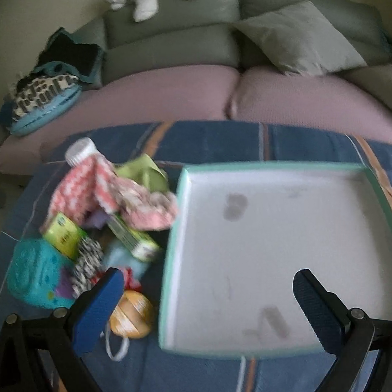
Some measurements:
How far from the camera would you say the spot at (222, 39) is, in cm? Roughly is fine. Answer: 71 centimeters
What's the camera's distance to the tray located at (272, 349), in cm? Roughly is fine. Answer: 14 centimeters
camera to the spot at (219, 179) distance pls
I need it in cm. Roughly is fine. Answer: 29 centimeters
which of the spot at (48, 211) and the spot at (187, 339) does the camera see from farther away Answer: The spot at (48, 211)
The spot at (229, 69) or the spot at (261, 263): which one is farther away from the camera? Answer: The spot at (229, 69)
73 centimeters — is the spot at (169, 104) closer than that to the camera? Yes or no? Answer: Yes
